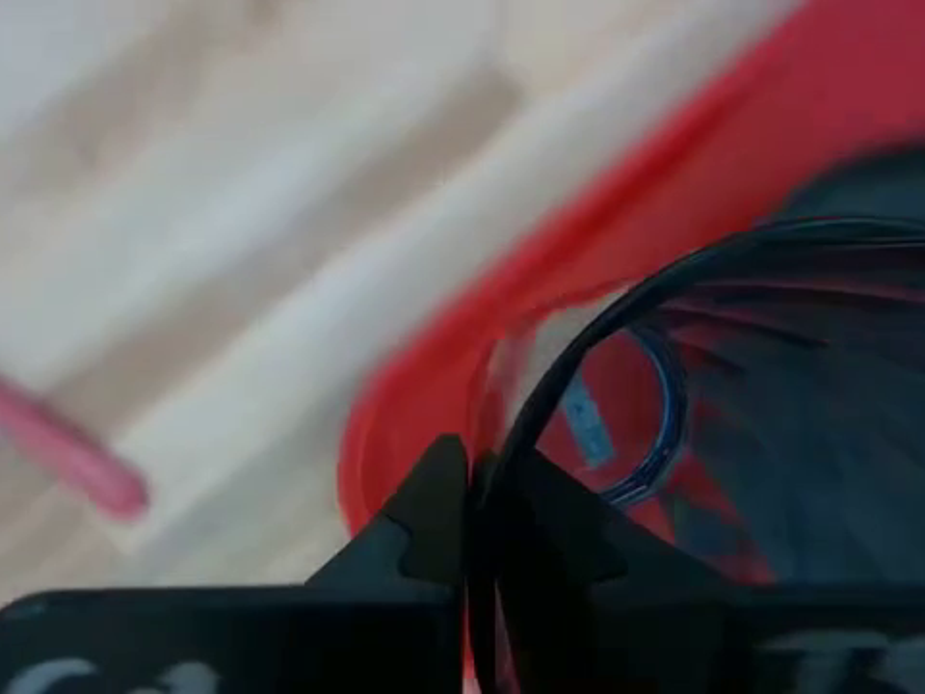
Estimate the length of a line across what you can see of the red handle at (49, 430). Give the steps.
True span ≈ 2.0 cm
Opposite edges: (32, 455), (60, 417)
Apparent span = √((60 - 32)² + (455 - 417)²) = 47 px
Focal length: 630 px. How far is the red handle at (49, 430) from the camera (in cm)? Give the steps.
Depth = focal length × true span / apparent span = 630 × 2.0 / 47 = 26.8 cm
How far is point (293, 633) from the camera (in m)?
0.036
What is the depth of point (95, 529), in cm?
26.7
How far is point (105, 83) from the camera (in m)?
0.271
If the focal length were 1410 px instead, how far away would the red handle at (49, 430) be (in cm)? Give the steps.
Depth = focal length × true span / apparent span = 1410 × 2.0 / 47 = 60.0 cm
